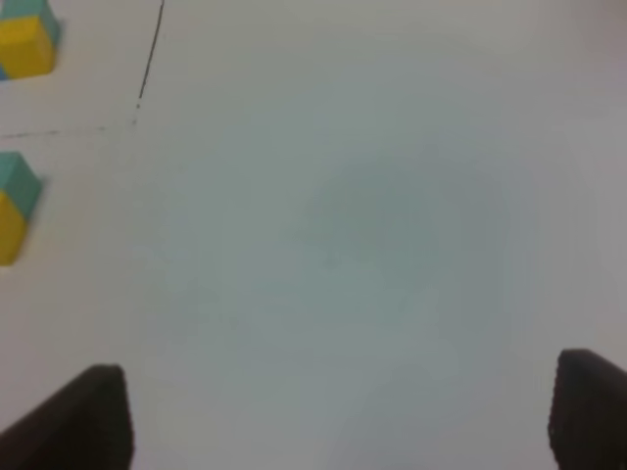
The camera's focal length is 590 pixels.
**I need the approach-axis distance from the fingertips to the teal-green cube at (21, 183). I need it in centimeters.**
34.0

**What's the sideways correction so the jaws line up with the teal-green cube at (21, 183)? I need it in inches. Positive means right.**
-8.9

